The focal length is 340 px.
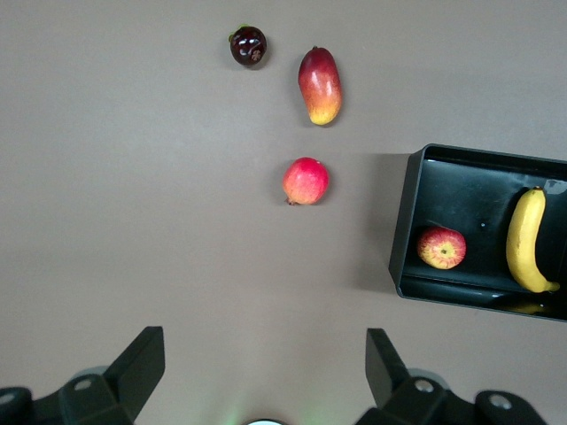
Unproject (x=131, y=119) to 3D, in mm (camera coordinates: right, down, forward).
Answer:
(-286, -180, 631)

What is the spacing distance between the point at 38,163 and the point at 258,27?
48.9cm

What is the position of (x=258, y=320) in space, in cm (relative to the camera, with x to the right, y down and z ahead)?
(-5.5, 20.2, 66.9)

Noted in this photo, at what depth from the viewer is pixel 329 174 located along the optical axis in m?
0.621

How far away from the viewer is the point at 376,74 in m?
0.591

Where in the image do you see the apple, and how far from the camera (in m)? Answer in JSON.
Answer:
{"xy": [440, 246], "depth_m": 0.558}

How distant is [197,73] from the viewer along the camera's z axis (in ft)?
2.006

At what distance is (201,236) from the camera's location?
2.140 feet

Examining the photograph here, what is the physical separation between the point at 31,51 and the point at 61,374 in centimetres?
64.1

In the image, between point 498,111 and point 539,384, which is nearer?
point 498,111

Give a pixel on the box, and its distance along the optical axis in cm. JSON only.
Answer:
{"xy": [403, 220], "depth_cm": 57.1}

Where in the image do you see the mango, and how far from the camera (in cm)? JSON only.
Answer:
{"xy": [320, 84], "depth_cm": 54.7}

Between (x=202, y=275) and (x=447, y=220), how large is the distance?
1.539 ft

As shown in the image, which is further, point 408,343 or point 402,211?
point 408,343

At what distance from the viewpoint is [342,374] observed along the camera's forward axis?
0.673 meters

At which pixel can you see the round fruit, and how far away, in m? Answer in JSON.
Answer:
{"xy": [306, 181], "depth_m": 0.555}

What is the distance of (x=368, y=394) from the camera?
2.215 feet

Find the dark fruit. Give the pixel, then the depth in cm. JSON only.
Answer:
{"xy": [249, 45], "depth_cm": 55.3}

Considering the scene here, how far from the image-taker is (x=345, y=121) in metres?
0.606

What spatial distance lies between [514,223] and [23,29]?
3.080ft

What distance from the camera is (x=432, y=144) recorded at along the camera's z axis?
501 mm

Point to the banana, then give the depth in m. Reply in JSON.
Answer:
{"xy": [524, 239], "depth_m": 0.573}

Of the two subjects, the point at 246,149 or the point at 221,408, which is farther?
the point at 221,408
